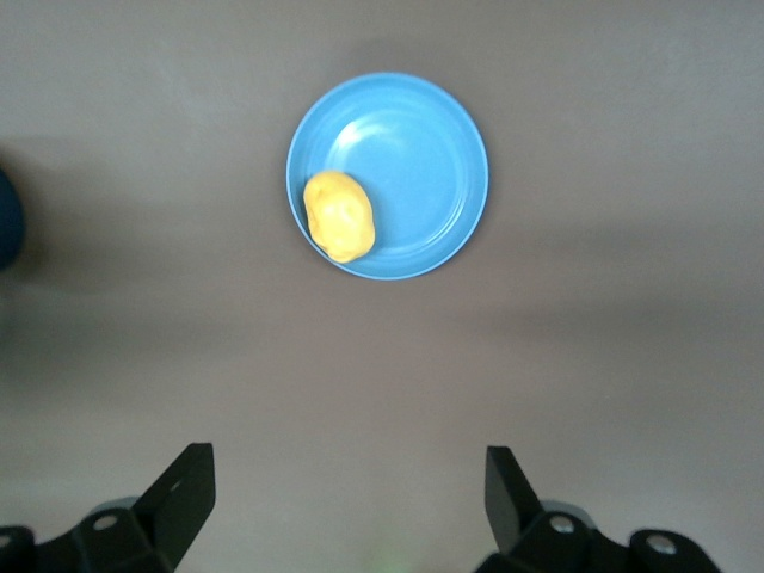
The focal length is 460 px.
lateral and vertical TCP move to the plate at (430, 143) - 5.9 centimeters to the right, 16.8 centimeters up
